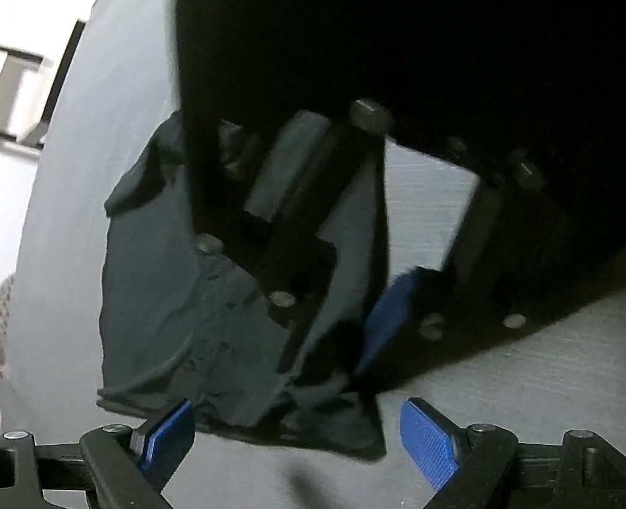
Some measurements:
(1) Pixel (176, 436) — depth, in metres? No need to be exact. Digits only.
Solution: 0.11
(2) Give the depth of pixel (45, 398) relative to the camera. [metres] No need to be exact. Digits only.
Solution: 0.49
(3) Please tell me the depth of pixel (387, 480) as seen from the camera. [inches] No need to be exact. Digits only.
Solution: 8
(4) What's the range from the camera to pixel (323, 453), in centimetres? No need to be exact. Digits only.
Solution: 22
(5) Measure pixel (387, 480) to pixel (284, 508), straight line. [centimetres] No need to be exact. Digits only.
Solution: 7
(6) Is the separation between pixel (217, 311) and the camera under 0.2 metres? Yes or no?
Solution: No
